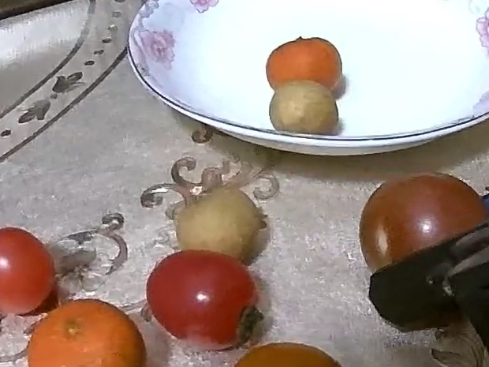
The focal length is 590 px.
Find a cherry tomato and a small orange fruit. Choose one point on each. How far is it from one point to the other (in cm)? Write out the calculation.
Cherry tomato: pixel (199, 295), depth ≈ 16.5 cm
Small orange fruit: pixel (305, 57), depth ≈ 22.6 cm
Offset in the image plane ≈ 9.5 cm
Depth offset = 22.6 − 16.5 = 6.1 cm
Total distance = √(offset in the image plane² + depth offset²) = √(9.5² + 6.1²) = 11.3 cm
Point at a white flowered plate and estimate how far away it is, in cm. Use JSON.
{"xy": [436, 50], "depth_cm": 27.1}
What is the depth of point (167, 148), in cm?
23.9
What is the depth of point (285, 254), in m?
0.20
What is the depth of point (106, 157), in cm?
23.6
